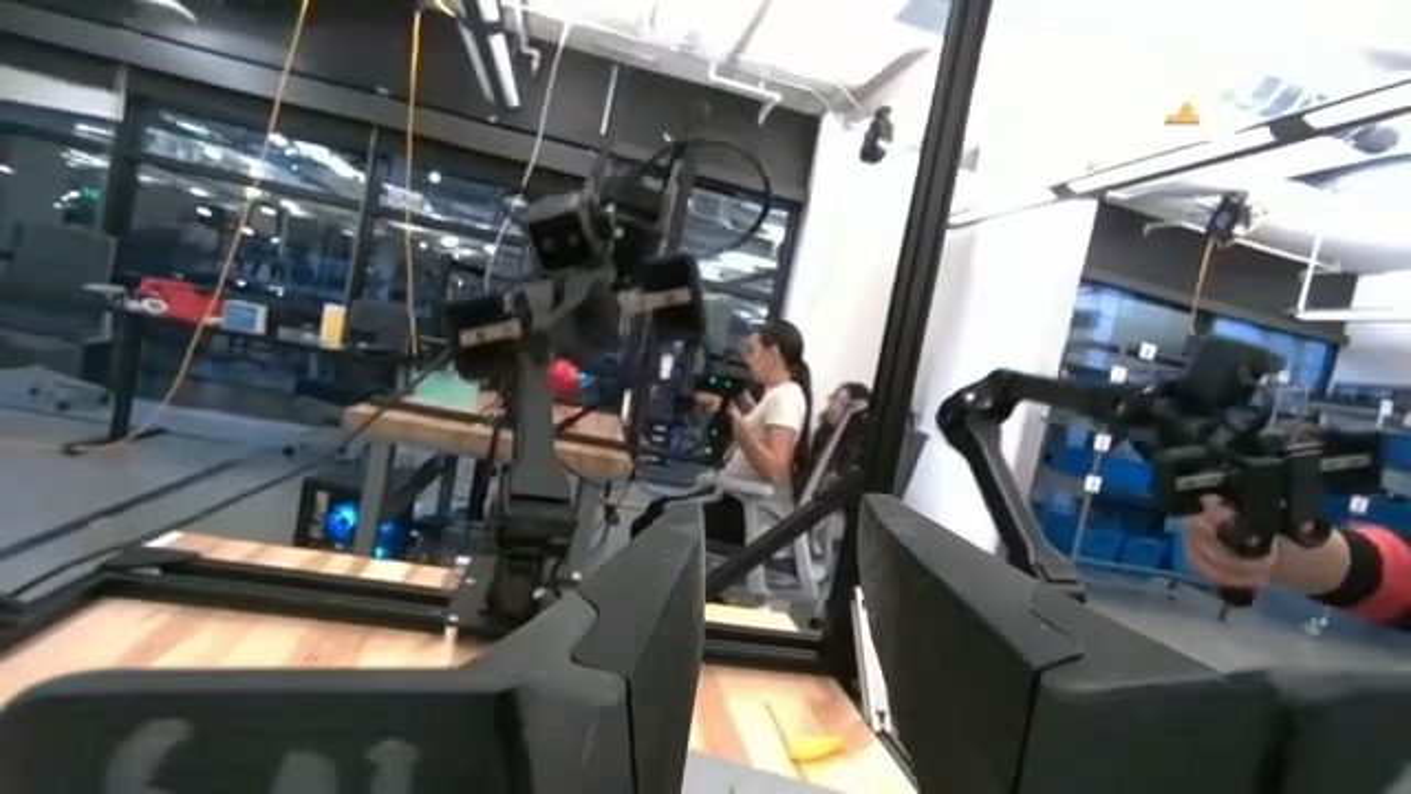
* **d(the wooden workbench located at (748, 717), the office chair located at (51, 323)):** 458 centimetres.
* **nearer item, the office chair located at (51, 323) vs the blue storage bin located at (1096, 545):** The office chair.
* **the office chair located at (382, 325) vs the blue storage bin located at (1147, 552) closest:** The office chair.
